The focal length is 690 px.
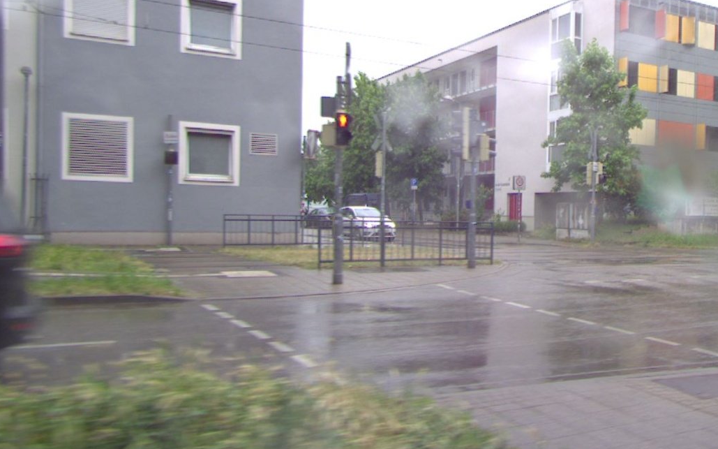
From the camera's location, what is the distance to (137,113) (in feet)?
70.7

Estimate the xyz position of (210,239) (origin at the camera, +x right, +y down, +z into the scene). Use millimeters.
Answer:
(-4440, 420, 22257)

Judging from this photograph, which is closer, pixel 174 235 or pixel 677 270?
pixel 677 270

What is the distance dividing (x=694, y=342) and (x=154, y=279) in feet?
24.6

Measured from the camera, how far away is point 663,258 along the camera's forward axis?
1653cm

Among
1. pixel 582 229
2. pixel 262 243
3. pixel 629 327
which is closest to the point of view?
pixel 629 327

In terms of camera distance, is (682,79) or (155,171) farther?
(682,79)

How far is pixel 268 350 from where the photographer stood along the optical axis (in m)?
23.0

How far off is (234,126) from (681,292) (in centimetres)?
1554

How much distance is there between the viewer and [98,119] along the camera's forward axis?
21.3 m

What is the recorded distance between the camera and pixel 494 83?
44025 mm

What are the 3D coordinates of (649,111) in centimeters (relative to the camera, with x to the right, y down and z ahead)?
(1539, -581, 3453)

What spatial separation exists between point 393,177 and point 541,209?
440 inches

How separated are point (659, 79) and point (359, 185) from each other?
25405mm

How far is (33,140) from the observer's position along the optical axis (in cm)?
2074

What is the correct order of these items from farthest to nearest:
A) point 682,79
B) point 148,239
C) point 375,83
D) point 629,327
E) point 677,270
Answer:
point 375,83 → point 682,79 → point 148,239 → point 677,270 → point 629,327

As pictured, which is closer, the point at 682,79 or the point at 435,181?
the point at 682,79

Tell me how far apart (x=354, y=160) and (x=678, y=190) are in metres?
26.7

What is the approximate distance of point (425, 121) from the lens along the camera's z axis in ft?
148

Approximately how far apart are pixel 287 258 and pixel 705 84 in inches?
1195

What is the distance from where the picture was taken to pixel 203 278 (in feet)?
39.4

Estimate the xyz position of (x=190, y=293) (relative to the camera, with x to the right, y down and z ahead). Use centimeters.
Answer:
(-235, 95, 1045)

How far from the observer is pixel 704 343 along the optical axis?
23.1 feet
